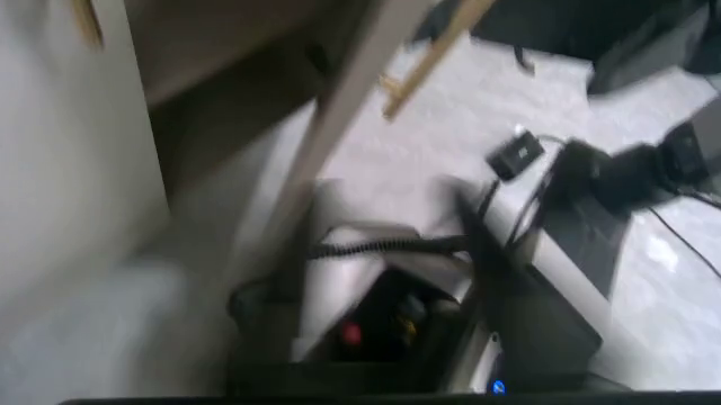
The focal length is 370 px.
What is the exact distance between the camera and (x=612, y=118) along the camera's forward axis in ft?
4.91

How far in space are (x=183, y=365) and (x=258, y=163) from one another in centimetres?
43.5

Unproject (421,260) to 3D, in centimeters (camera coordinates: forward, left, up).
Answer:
(61.7, -10.7, -9.1)

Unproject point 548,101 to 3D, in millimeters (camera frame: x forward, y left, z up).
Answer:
(1349, -708, 392)

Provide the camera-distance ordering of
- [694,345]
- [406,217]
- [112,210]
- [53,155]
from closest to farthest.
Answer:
[53,155] → [112,210] → [406,217] → [694,345]

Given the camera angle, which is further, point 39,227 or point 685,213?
point 685,213

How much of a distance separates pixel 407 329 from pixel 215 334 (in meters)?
0.36

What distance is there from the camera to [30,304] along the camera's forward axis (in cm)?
45.4

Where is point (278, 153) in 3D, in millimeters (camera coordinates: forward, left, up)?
(866, 188, 126)

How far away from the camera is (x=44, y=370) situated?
22.27 inches

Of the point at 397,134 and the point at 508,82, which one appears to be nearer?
the point at 397,134

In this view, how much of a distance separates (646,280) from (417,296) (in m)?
1.01

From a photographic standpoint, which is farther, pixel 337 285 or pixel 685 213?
pixel 685 213

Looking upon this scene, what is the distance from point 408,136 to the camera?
1.02m

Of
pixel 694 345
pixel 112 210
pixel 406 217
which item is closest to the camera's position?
pixel 112 210

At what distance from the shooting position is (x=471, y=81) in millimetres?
1206

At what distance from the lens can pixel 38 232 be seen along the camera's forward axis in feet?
1.17

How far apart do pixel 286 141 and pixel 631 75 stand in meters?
0.79

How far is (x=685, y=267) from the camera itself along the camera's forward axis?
49.79 inches

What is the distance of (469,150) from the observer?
109.7 centimetres

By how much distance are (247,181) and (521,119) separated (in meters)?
0.94

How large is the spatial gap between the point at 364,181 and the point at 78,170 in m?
0.65

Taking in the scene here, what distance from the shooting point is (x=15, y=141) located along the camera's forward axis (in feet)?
0.84
